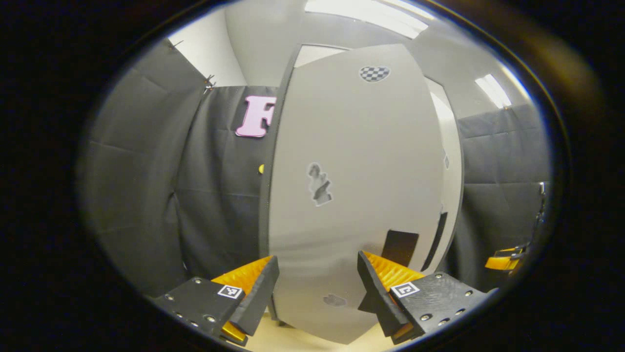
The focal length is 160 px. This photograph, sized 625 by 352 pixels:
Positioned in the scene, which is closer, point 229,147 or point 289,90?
point 289,90

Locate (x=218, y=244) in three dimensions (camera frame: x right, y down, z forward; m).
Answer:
(-0.541, 0.433, 0.692)

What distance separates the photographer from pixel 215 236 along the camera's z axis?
0.693 metres

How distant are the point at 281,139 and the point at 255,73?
7.871 ft

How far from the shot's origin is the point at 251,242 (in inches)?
29.89

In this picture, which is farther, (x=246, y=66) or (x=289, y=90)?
(x=246, y=66)

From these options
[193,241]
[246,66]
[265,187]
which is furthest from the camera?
[246,66]

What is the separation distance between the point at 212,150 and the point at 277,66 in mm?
1805

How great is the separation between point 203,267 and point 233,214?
468 millimetres

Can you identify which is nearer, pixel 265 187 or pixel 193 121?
pixel 265 187

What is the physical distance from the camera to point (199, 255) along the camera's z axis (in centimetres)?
62.1

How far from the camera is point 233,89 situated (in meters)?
0.826

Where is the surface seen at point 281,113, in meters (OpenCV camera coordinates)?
(-0.061, -0.142, 0.275)

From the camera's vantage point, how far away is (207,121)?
0.764 meters

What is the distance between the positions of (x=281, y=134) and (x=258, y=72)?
2.373 metres

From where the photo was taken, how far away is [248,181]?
80.6 centimetres

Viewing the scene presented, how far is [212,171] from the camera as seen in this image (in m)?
0.748

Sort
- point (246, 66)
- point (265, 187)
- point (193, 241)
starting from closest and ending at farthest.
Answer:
point (265, 187), point (193, 241), point (246, 66)

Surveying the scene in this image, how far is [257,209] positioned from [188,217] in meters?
0.433

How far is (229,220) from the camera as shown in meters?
0.741

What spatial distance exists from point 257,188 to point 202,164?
37.2 centimetres

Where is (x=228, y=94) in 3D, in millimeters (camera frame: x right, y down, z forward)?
(-587, -657, 816)

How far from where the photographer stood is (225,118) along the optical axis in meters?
0.801
